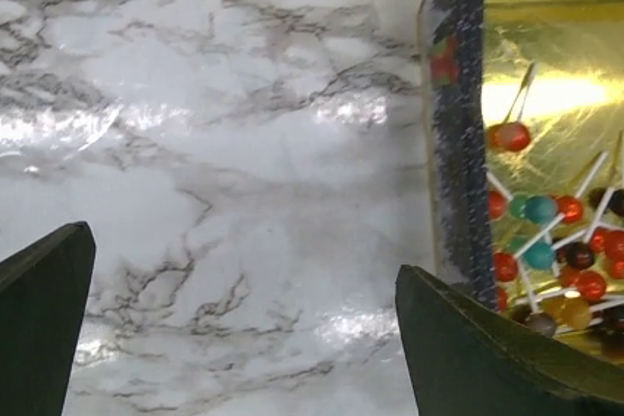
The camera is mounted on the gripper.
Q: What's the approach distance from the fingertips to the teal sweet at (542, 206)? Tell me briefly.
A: Roughly 3.4 inches.
